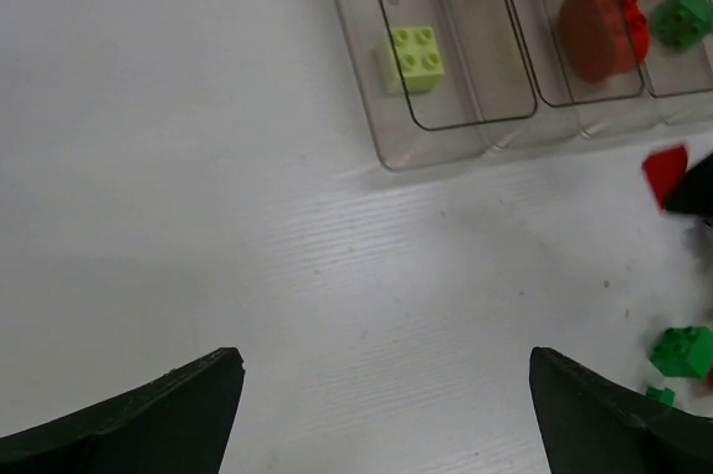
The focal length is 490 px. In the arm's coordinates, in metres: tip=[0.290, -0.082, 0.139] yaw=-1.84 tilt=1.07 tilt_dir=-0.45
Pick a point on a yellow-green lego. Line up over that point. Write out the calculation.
Yellow-green lego: at (416, 56)
Where the gripper would land: (318, 368)
Offset right in the picture ~ 0.050 m
Offset up in the picture ~ 0.186 m
Picture right, in the arm's axes = (cos(yaw), sin(yaw)) = (cos(-1.84), sin(-1.84)) = (-0.266, -0.964)
Picture up, in the arm's axes = (-sin(yaw), cos(yaw)) = (0.964, -0.266)
Move = offset right * picture right + offset up * picture up = 0.050 * (-0.266, -0.964) + 0.186 * (0.964, -0.266) = (0.166, -0.098) m
Goal = tip + move = (0.290, -0.082) + (0.166, -0.098) = (0.456, -0.180) m
Distance to move = sqrt(0.166**2 + (-0.098)**2) = 0.193 m
Lined up already (within 0.02 m)? 0.193 >= 0.02, so no
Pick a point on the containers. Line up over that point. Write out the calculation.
Containers: at (435, 155)
Where the gripper would land: (318, 368)
Offset right in the picture ~ 0.065 m
Offset up in the picture ~ 0.129 m
Picture right, in the arm's axes = (cos(yaw), sin(yaw)) = (cos(-1.84), sin(-1.84)) = (-0.266, -0.964)
Picture up, in the arm's axes = (-sin(yaw), cos(yaw)) = (0.964, -0.266)
Move = offset right * picture right + offset up * picture up = 0.065 * (-0.266, -0.964) + 0.129 * (0.964, -0.266) = (0.107, -0.097) m
Goal = tip + move = (0.290, -0.082) + (0.107, -0.097) = (0.397, -0.179) m
Distance to move = sqrt(0.107**2 + (-0.097)**2) = 0.144 m
Lined up already (within 0.02 m)? 0.144 >= 0.02, so no
